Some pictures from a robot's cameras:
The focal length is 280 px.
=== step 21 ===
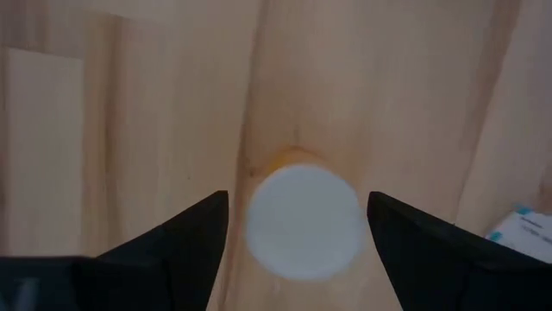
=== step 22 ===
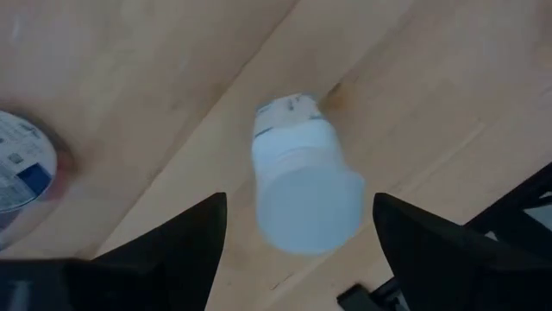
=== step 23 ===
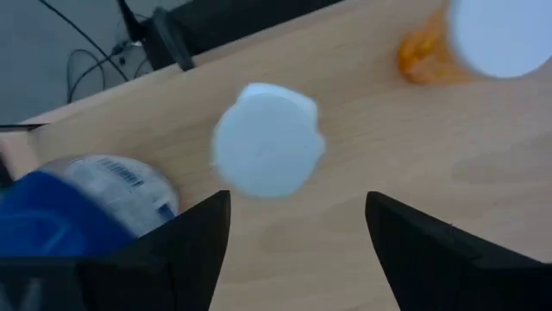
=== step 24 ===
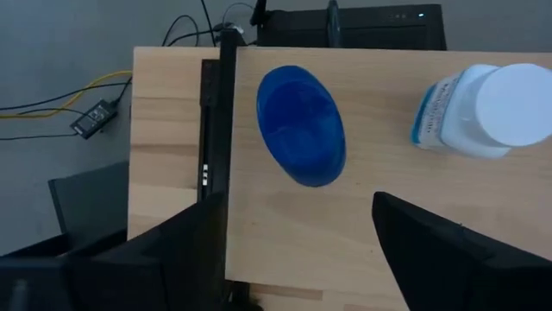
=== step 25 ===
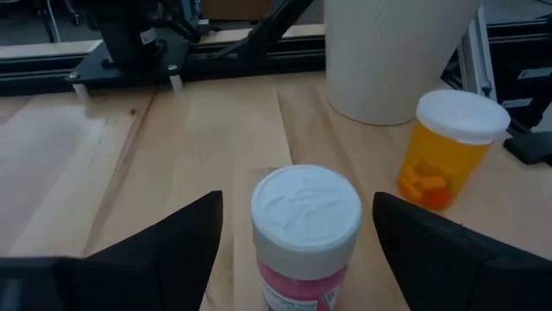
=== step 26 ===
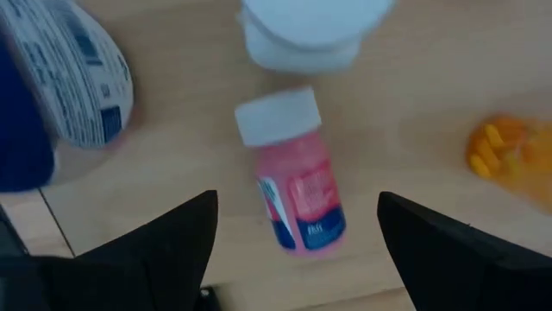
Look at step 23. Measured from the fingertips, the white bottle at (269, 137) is 3.1 cm away.
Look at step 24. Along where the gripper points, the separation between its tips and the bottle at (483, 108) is 3.5 cm.
